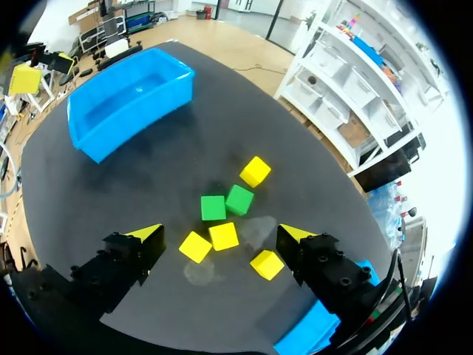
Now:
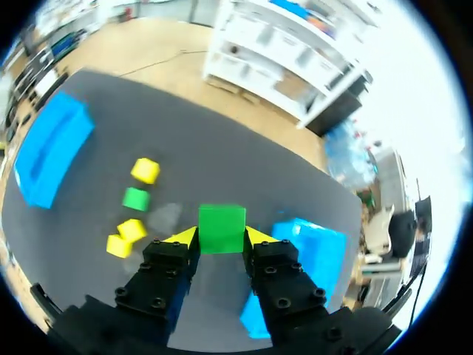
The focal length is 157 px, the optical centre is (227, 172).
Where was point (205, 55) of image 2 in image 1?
[281, 76]
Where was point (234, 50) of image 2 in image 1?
[312, 80]
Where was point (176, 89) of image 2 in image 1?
hidden
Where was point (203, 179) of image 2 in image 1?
[303, 200]
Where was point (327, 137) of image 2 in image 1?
[370, 194]
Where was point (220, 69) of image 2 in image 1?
[293, 95]
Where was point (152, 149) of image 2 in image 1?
[260, 151]
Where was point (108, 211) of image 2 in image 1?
[188, 200]
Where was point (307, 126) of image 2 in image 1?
[356, 177]
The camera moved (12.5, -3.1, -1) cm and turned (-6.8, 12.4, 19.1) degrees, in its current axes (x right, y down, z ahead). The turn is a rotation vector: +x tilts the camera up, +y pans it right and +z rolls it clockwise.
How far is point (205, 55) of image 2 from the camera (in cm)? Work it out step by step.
Same point in image 1: (281, 76)
Lens distortion: too large to triangulate
Depth by eye ≈ 153.4 cm
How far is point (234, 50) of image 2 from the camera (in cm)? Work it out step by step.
Same point in image 1: (312, 80)
Lens distortion: too large to triangulate
Depth by eye ≈ 101.1 cm
